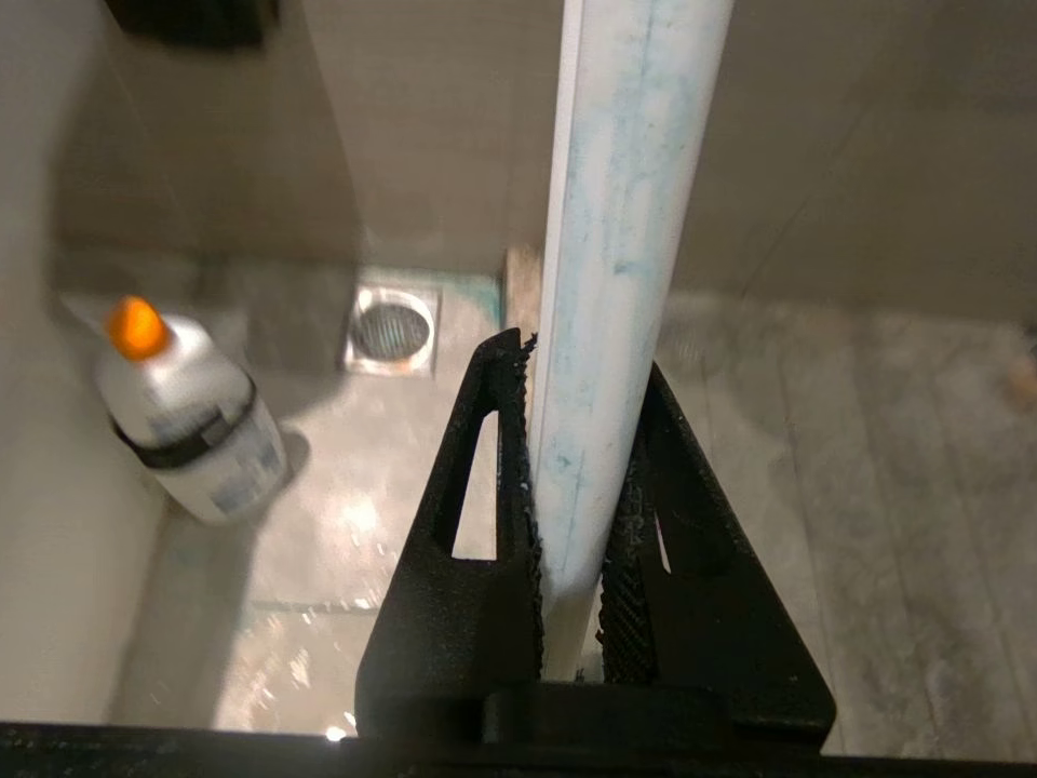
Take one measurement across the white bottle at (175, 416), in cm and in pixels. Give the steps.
Real span ≈ 9.0 cm
Opposite edges: (135, 452), (236, 364)
Span in pixels = √((236 − 135)² + (452 − 364)²) = 134 px
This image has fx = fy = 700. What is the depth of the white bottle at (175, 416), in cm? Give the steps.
Distance = focal length × real span ÷ span in pixels = 700 × 9.0 ÷ 134 = 47.0 cm
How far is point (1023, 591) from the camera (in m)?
0.63
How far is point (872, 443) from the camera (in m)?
0.69
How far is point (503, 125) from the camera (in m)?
0.57
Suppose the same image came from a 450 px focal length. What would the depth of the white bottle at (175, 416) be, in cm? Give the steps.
Distance = focal length × real span ÷ span in pixels = 450 × 9.0 ÷ 134 = 30.2 cm
